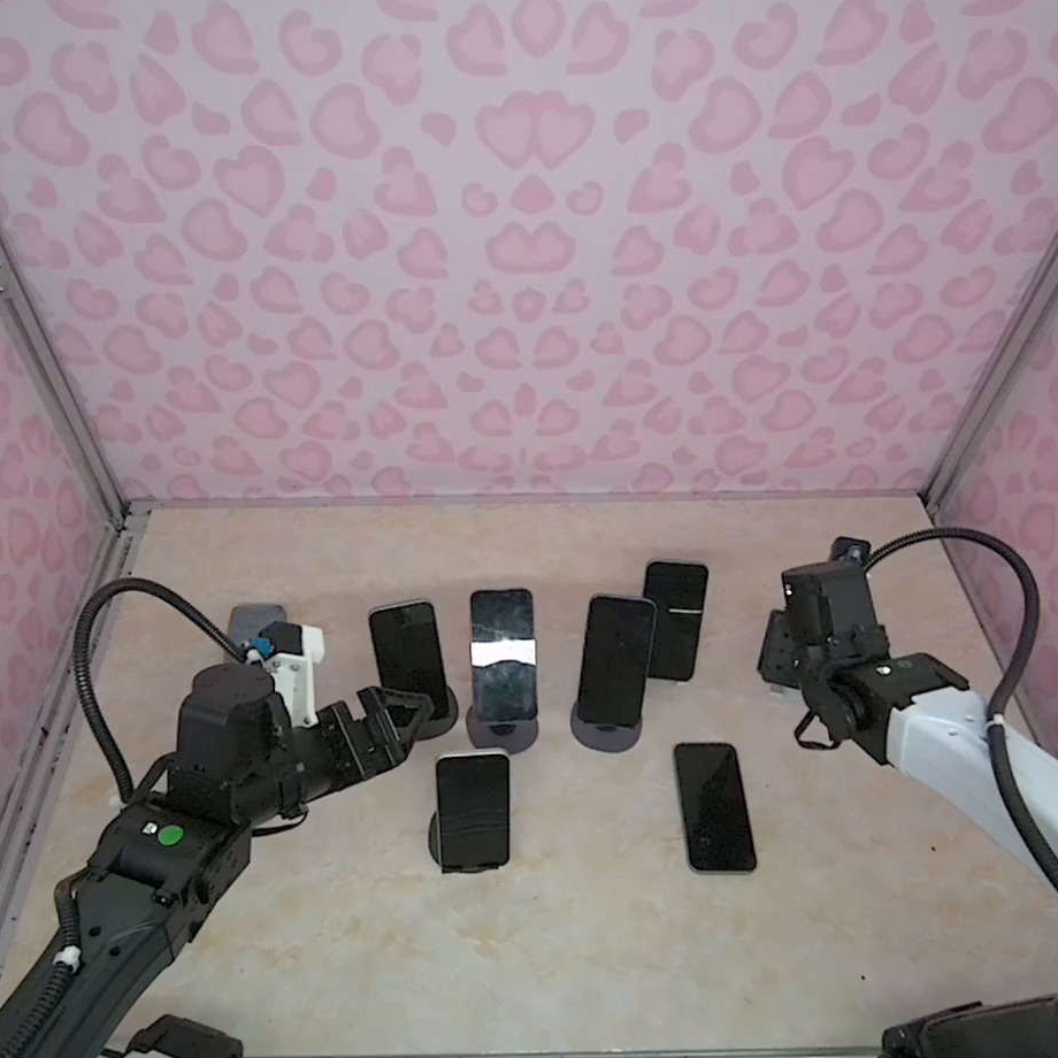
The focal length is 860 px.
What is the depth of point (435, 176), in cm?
92.4
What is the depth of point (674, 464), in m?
1.23
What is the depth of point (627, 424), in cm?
117.2
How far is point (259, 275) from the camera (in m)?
1.00
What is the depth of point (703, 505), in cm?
124.3
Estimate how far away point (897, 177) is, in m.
0.92
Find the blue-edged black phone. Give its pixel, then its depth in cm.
(619, 638), 92.0 cm
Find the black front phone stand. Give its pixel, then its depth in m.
(444, 868), 0.861 m
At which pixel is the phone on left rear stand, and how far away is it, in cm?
(408, 642), 91.3 cm
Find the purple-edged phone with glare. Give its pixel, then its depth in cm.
(504, 650), 94.1 cm
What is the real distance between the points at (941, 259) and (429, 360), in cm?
61.0
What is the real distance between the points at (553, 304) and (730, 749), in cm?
56.2
